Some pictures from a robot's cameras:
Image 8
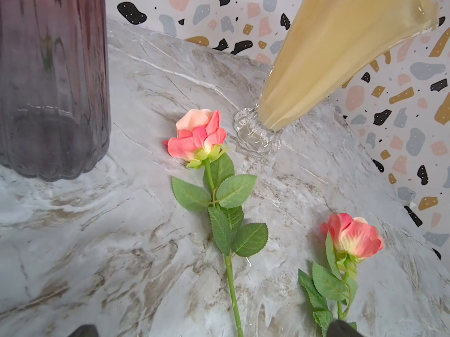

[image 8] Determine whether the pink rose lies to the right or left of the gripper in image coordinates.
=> right
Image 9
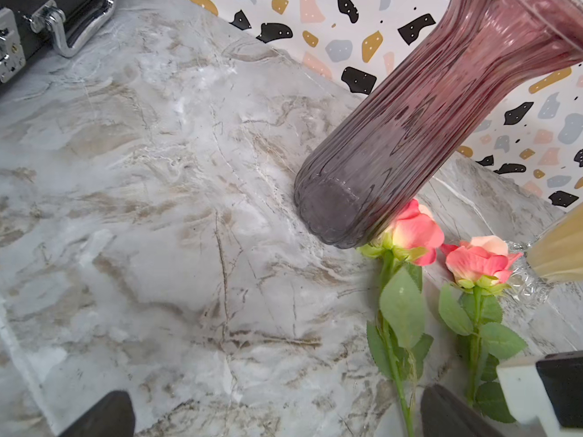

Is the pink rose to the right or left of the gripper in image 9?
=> right
